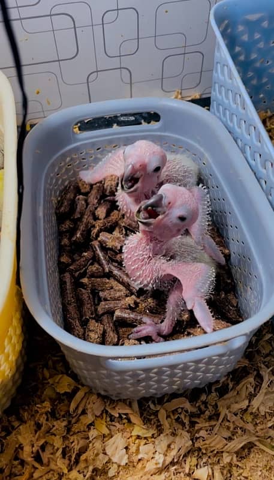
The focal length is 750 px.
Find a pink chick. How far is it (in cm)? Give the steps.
Location: (160, 264)
Edges: (161, 187), (171, 331)
Apparent span = sqrt((171 - 161)^2 + (331 - 187)^2) = 144 px
True span: about 11.0 cm
Depth = focal length * true span / apparent span = 750 * 11.0 / 144 = 57.3 cm
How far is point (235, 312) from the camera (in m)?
0.61
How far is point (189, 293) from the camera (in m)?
0.56
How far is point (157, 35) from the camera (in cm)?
68.5
